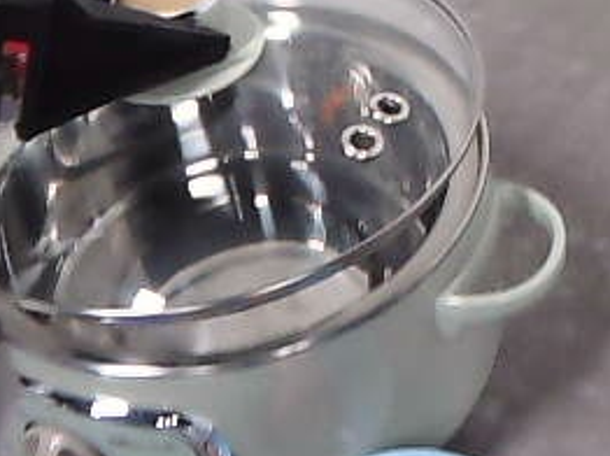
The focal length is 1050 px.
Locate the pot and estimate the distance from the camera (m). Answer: (371, 412), 0.410 meters
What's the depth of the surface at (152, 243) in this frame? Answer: 0.542 meters
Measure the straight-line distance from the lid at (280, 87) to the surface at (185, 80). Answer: 0.113 meters
